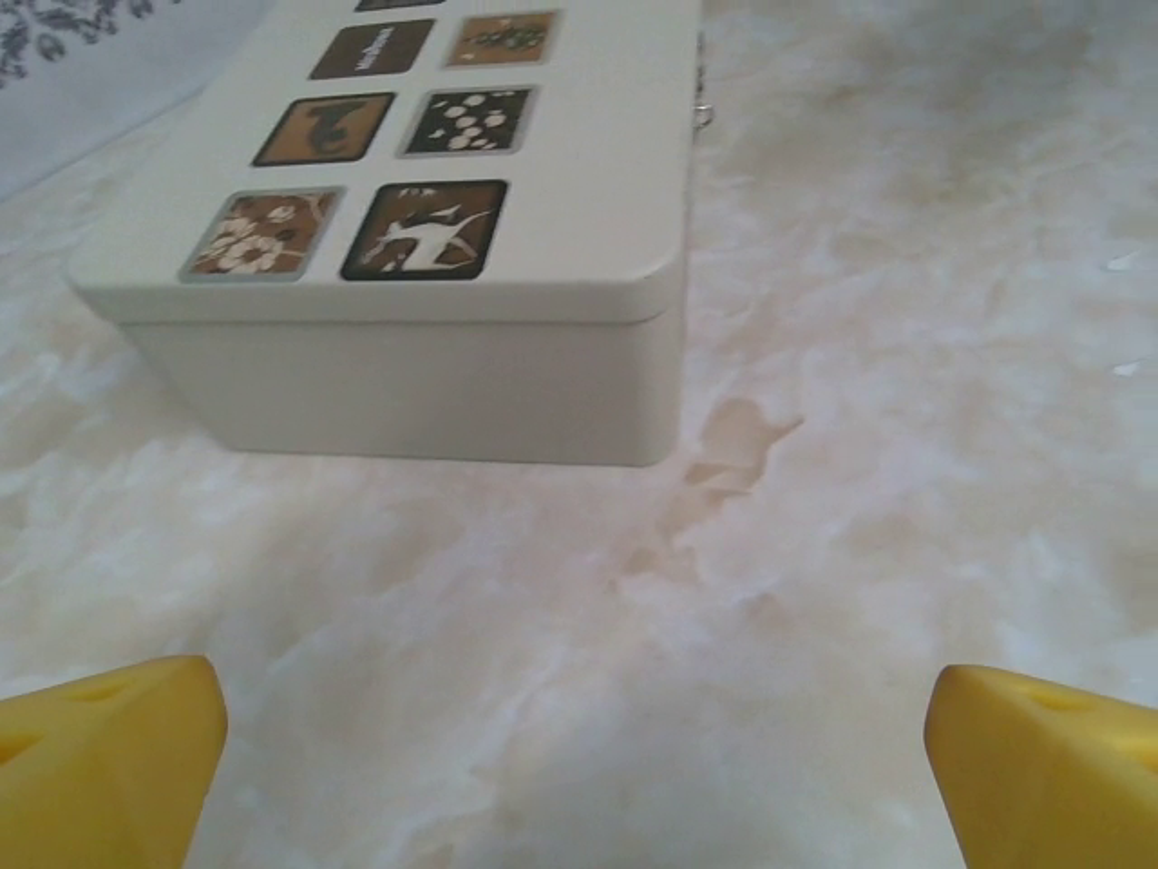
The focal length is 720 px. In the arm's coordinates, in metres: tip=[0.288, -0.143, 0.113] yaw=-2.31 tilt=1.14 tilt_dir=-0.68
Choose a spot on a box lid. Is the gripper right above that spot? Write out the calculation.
Box lid: pixel (308, 194)
Going straight down, the gripper lands at: (630, 839)
Gap right in the picture ≈ -0.079 m
Gap up in the picture ≈ 0.152 m
Picture right, in the arm's axes = (cos(yaw), sin(yaw)) = (cos(-2.31), sin(-2.31)) = (-0.674, -0.739)
Picture up, in the arm's axes = (-sin(yaw), cos(yaw)) = (0.739, -0.674)
Move = gap right × picture right + gap up × picture up = -0.079 × (-0.674, -0.739) + 0.152 × (0.739, -0.674) = (0.166, -0.044) m
New position = tip + move = (0.288, -0.143) + (0.166, -0.044) = (0.454, -0.187) m
Length of the move = √(0.166² + (-0.044)²) = 0.172 m
Lined up (within 0.02 m)? 0.172 ≥ 0.02, so no
